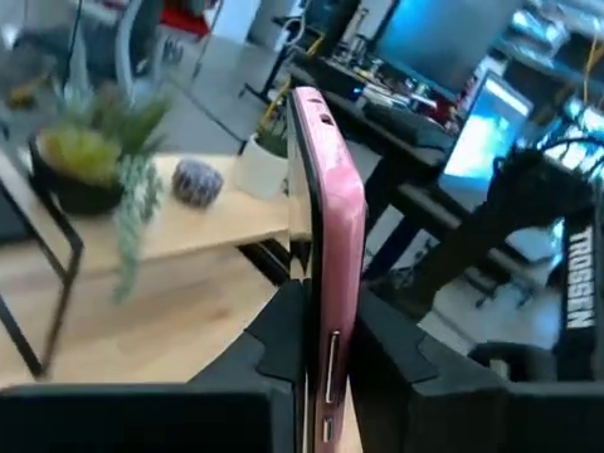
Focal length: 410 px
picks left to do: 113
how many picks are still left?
113 picks
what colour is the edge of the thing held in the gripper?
it's pink.
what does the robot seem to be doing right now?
gripping and holding up an object
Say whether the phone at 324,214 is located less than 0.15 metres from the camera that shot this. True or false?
true
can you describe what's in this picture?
a black gripper holds a slim pink phone upright, with plants on a wooden shelf, a robot arm and a desk with screens blurred in the background.
